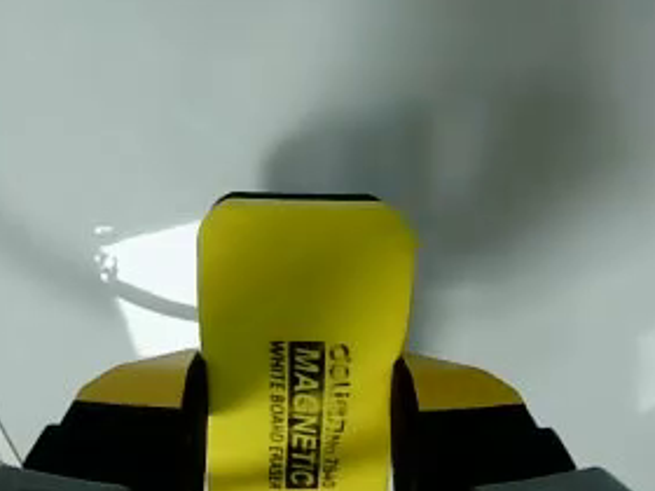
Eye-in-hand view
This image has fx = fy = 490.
The surface at (511, 29) to the surface at (417, 223), how far? Use mm. Just the number.
Answer:
72
Is there a yellow eraser in view? (Y/N)
Answer:
Y
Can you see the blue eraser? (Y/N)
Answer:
N
